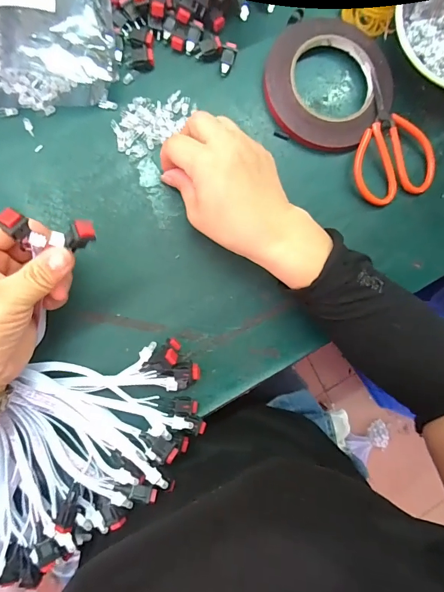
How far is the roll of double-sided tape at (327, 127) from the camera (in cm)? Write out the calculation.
Edges: (328, 18), (328, 152)
Real size ~ 12.5 cm
Size in the image = 152 - 18 = 134 px
Focal length ~ 370 px
Depth = focal length * real size / size in the image = 370 * 12.5 / 134 = 34.5 cm
